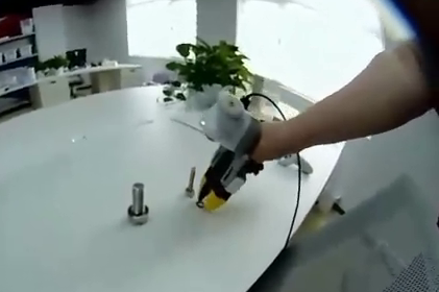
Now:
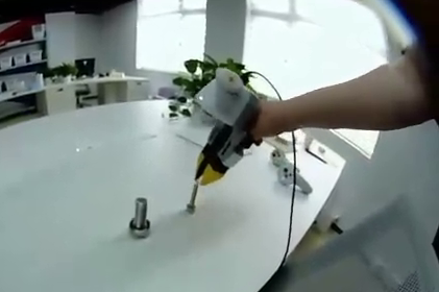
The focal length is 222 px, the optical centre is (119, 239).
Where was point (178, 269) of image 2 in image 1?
[179, 255]
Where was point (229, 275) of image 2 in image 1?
[231, 259]
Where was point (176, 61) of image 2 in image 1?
[168, 45]
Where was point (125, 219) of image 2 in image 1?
[123, 206]
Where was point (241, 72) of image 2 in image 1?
[235, 54]
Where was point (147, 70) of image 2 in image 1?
[140, 57]
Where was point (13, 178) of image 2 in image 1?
[8, 174]
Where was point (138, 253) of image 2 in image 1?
[137, 241]
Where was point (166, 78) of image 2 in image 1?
[159, 63]
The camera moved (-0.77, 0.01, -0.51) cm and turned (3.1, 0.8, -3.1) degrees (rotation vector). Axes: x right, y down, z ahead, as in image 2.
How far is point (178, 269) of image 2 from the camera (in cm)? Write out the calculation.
Same point in image 1: (179, 255)
Lens distortion: small
Corrected for the turn = (179, 255) rotated by (-3.1, -0.8, 3.1) degrees = (175, 270)
Disparity in x = 175 - 178 = -3 px, too small to triangulate
Estimated depth ≈ 32.8 cm
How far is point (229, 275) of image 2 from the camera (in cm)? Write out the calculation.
Same point in image 1: (231, 259)
Lens distortion: too large to triangulate
Estimated depth ≈ 31.6 cm
